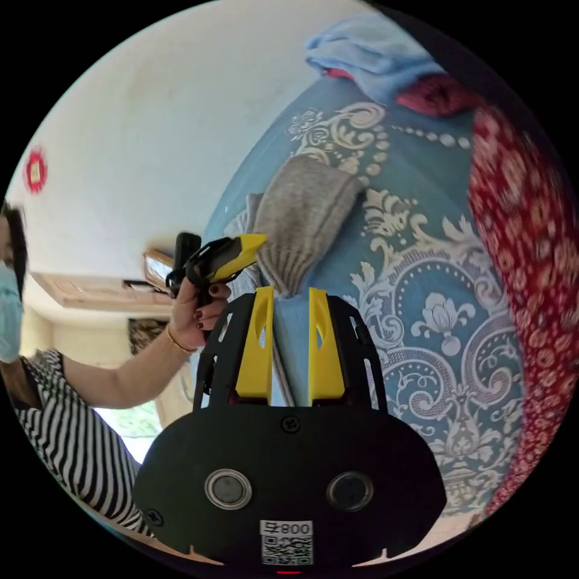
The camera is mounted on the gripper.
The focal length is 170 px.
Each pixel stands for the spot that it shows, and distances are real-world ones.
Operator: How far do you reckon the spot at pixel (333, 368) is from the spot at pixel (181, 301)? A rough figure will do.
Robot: 8 inches.
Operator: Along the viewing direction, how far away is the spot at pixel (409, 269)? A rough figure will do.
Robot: 5 inches.
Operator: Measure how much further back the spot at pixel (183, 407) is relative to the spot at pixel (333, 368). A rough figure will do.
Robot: 84 inches.
